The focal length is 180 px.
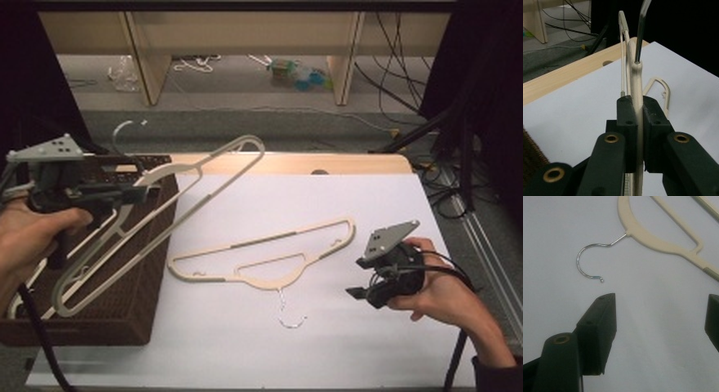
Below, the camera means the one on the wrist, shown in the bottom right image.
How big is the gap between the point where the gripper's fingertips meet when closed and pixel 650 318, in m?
0.098

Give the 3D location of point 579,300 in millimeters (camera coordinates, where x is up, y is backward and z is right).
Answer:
(-7, -216, -47)

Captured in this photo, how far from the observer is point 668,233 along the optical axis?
23.7 cm

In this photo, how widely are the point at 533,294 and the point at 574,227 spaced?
10.0 centimetres

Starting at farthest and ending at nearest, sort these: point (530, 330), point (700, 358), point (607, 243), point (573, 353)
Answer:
point (607, 243) > point (530, 330) > point (700, 358) > point (573, 353)

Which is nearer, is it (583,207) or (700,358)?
(700,358)

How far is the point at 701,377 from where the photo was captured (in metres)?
0.183

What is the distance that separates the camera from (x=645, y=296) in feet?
0.698

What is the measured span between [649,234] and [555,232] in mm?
122

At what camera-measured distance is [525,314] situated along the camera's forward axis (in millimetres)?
215

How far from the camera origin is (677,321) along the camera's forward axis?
0.203 meters

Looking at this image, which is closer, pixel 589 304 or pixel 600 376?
pixel 600 376

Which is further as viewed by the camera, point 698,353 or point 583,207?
point 583,207

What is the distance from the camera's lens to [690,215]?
244 mm

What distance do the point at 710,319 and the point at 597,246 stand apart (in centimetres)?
18.1

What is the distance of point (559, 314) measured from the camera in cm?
21.3

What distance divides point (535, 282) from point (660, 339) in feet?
0.530

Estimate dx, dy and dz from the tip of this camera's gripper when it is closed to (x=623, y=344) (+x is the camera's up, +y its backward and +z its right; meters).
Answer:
(-0.047, -0.089, -0.020)

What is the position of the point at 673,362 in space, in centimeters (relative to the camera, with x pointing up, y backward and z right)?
(-7.6, -19.0, 5.8)

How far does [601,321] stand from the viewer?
0.257 feet

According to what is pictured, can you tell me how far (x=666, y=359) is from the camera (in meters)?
0.191

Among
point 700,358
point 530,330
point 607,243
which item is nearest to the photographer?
point 700,358

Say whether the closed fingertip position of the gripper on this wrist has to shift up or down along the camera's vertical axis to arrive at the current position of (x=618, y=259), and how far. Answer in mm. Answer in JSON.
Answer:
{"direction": "up", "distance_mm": 53}

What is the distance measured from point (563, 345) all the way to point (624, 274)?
0.529ft

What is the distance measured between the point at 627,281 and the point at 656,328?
6.7 centimetres

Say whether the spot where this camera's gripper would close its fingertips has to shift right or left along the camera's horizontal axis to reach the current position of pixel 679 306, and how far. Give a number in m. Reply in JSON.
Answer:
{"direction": "right", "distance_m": 0.047}

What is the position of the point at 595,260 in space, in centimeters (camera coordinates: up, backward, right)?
(4.2, -22.9, -3.1)
